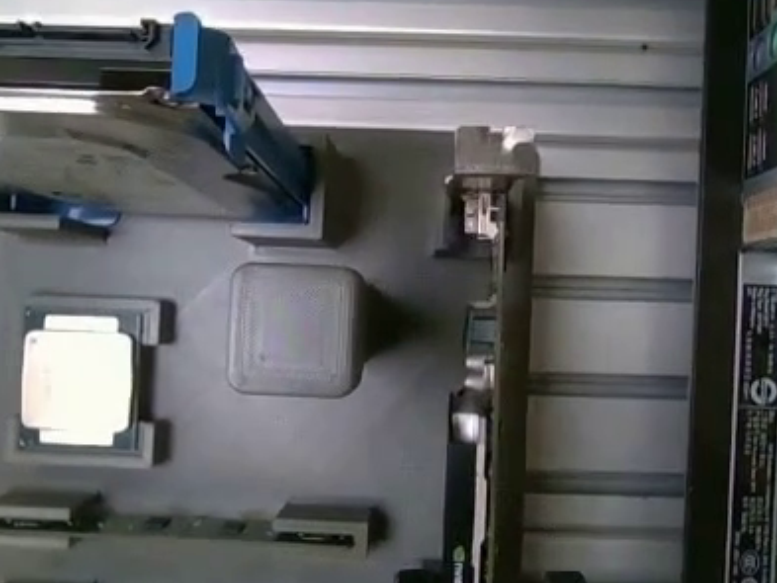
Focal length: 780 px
Packing a shelf left to right in the order shown in the photo, does the hard drive go in after or before the grey block near (291, 325)?
before
To make the centring error on the square silver processor chip near (78, 378) worse, should the camera be rotated left or right?
right
After rotating this photo by 360 degrees, is the grey block near (291, 325) to the right or left of the hard drive?
right
If this photo were flipped horizontally, which side would the square silver processor chip near (78, 378) be on, right or left?
right
Would the hard drive need a longer hook than the square silver processor chip near (78, 378) to pull it in to the camera?
no
